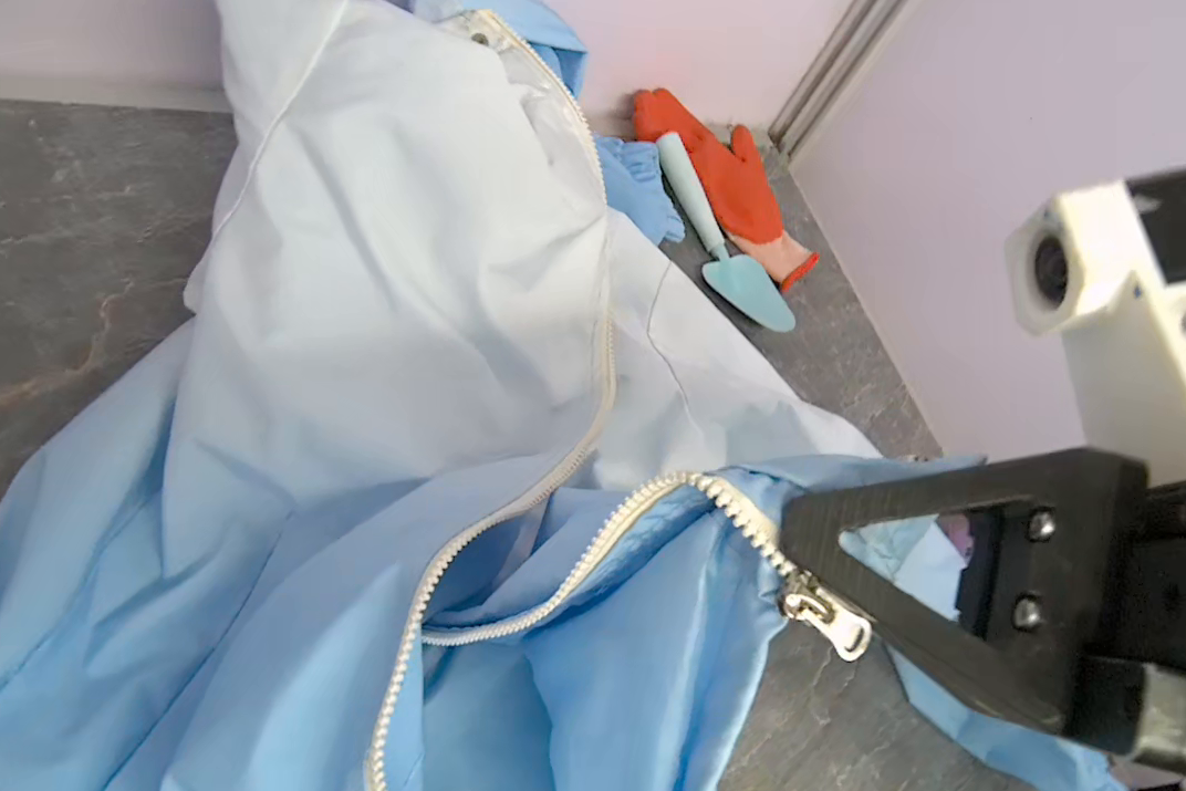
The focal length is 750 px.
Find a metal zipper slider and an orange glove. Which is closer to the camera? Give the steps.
Metal zipper slider: pixel (807, 603), depth ≈ 19.7 cm
Orange glove: pixel (734, 174), depth ≈ 69.8 cm
Compare the depths: 19.7 < 69.8
Closer: metal zipper slider
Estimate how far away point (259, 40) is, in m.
0.360
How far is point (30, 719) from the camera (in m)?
0.309
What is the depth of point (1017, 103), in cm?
65.3
